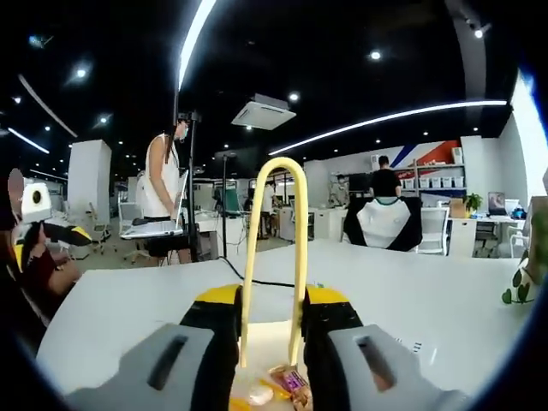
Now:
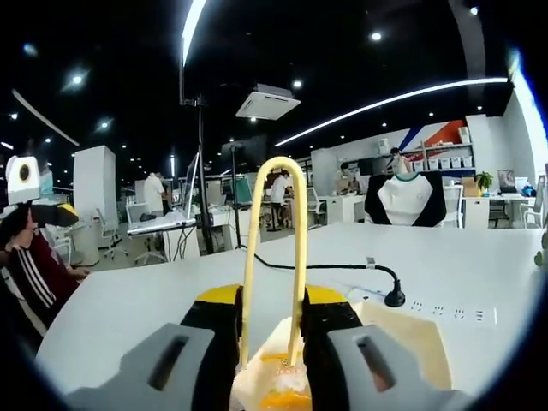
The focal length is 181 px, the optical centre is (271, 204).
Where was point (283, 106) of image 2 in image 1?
[279, 117]
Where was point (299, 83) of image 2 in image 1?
[295, 96]
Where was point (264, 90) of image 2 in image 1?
[261, 100]
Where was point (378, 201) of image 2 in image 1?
[357, 222]
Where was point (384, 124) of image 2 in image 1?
[377, 141]
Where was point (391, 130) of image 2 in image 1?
[385, 147]
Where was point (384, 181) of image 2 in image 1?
[365, 203]
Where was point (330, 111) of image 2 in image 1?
[325, 125]
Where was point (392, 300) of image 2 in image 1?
hidden
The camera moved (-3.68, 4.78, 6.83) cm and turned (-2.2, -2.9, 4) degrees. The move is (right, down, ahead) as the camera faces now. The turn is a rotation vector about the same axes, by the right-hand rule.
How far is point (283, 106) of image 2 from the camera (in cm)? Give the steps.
In image 1: (279, 117)
Lens distortion: too large to triangulate
Depth by eye ≈ 294.9 cm
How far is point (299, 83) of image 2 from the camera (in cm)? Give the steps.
In image 1: (295, 96)
Lens distortion: too large to triangulate
Depth by eye ≈ 260.8 cm
